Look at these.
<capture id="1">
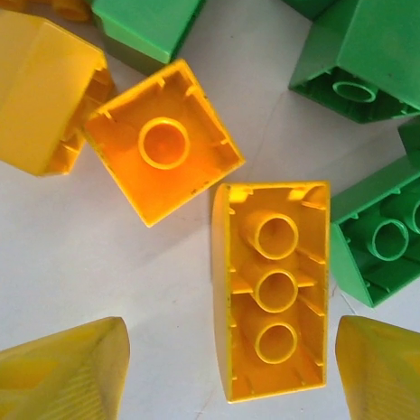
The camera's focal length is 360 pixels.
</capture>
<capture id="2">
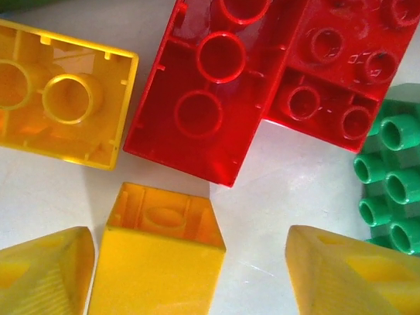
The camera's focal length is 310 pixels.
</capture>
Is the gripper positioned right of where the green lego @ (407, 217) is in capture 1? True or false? False.
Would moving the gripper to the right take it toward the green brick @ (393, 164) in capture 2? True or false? True.
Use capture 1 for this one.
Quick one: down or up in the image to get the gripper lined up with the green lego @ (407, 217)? Up.
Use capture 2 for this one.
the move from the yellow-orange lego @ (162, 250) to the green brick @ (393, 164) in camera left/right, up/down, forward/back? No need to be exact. Right by 68 mm, up by 20 mm, forward by 14 mm.
